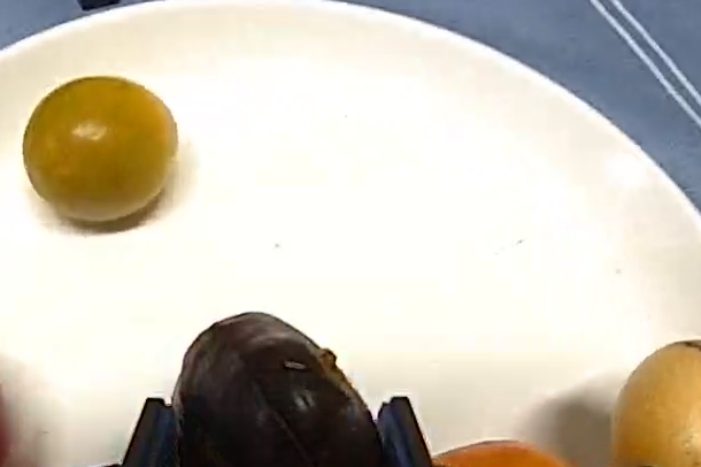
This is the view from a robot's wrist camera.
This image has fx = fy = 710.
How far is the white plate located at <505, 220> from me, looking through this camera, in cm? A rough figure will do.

Approx. 20 centimetres

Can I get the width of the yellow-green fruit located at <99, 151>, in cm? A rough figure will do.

Approx. 4 centimetres

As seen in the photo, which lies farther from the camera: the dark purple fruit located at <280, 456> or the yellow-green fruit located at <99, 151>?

The yellow-green fruit

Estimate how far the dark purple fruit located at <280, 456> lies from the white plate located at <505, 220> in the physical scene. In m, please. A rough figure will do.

Approx. 0.13 metres

